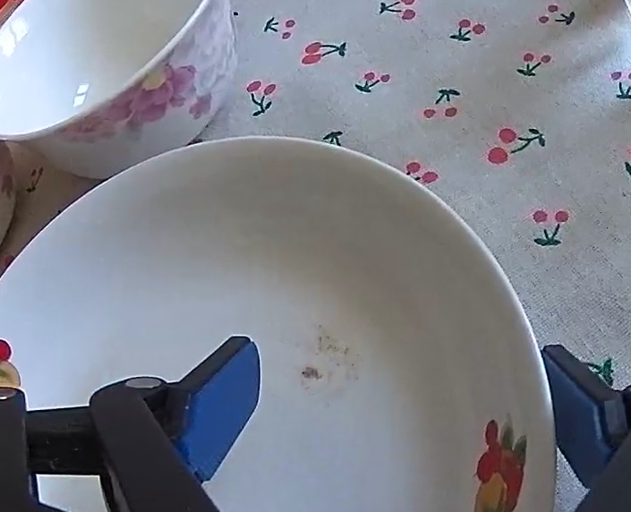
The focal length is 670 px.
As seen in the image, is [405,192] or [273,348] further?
[273,348]

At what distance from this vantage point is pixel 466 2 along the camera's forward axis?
0.230 m

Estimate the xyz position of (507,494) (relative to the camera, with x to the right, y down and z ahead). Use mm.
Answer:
(35, 46, 117)

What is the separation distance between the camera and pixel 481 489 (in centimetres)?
13.1

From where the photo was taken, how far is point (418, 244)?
0.480 feet

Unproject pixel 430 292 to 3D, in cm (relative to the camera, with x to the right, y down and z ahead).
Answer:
(2.5, 0.8, 14.7)

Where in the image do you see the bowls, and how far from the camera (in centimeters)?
(107,53), 26.7 centimeters

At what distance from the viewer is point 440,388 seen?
0.485 ft

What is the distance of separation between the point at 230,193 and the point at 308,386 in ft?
0.180

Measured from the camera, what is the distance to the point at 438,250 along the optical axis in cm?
14.1

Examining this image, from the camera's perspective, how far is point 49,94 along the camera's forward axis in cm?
25.4

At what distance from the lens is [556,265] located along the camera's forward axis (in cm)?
17.2

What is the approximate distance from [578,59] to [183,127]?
135mm

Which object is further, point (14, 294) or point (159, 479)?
point (14, 294)

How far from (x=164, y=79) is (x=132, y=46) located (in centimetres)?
8.1

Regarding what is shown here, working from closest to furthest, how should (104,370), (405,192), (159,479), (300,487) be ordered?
(159,479)
(405,192)
(300,487)
(104,370)

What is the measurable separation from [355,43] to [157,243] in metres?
0.110

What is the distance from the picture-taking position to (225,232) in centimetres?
17.9
